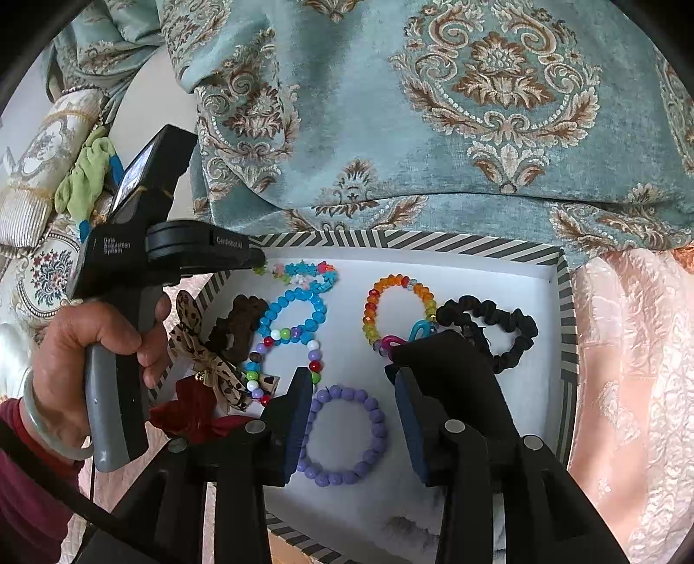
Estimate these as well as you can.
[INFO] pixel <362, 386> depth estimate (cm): 17.8
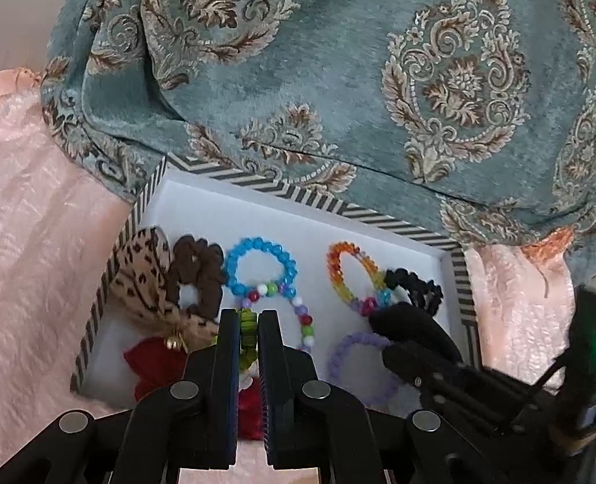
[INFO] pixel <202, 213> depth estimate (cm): 32.1
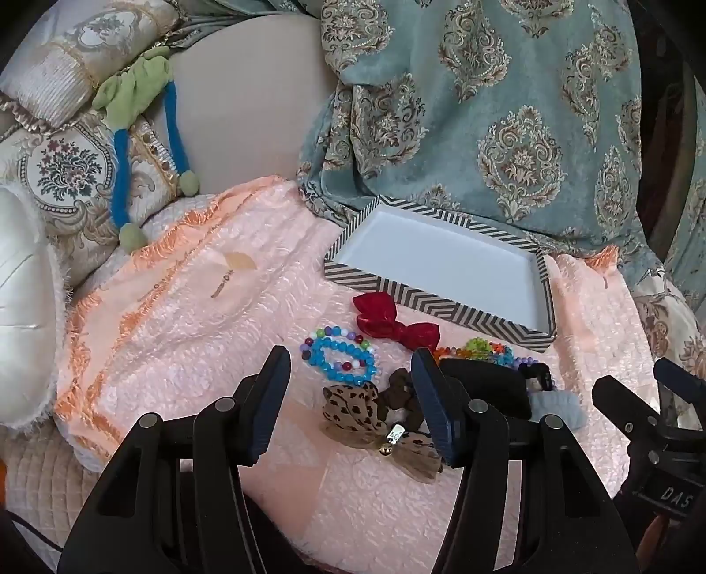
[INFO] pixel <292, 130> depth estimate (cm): 55.1
